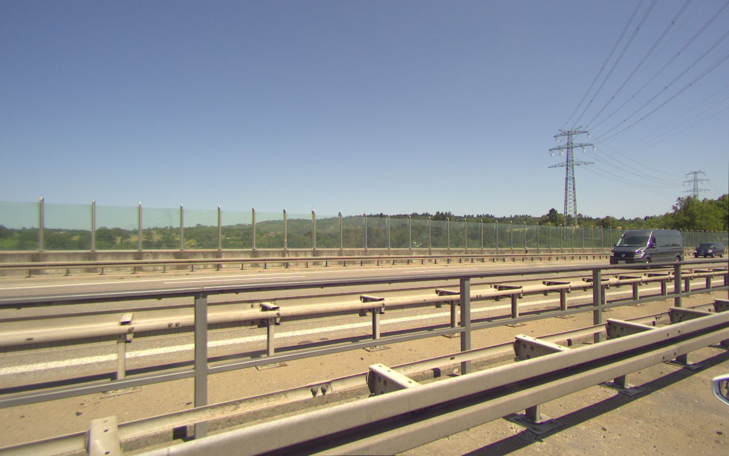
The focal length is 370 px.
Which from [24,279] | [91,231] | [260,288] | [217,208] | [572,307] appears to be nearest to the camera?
[572,307]

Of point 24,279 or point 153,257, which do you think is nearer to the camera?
point 24,279

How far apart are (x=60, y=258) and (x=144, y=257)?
328 cm

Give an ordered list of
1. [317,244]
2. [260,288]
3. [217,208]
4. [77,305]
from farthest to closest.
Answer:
[317,244] > [217,208] > [260,288] > [77,305]

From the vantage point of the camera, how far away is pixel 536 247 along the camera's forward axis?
3731 centimetres

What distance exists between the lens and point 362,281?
45.8 feet

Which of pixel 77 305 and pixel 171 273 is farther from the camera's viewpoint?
pixel 171 273

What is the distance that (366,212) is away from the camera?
27.2 m

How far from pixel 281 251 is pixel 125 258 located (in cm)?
843

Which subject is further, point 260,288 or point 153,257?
point 153,257

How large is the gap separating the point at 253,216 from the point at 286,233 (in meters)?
2.30

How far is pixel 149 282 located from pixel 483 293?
42.2 ft

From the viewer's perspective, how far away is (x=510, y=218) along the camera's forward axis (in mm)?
35614

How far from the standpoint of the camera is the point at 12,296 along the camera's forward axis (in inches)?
401

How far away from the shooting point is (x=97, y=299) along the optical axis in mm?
9624

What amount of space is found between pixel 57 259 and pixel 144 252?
3.65 m

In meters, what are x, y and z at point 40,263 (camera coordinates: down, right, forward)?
(1.44, -14.67, 16.79)

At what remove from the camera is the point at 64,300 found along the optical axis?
942cm

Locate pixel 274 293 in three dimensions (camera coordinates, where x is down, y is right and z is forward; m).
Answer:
(1.71, -2.62, 10.52)

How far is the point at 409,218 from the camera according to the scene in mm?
29205

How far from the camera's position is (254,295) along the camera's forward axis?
33.7 ft

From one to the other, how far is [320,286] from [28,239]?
15685 millimetres

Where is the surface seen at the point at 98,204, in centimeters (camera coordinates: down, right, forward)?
(-130, -1364, 1900)
